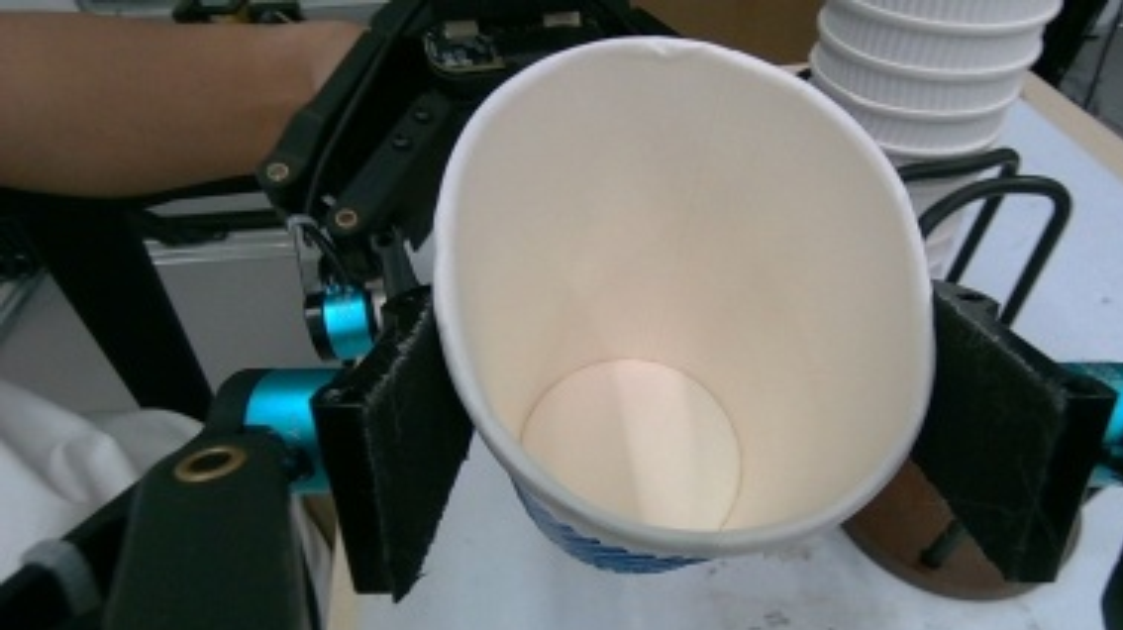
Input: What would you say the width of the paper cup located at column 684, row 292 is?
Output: About 0.072 metres
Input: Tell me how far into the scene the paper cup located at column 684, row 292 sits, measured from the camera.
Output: About 0.150 metres
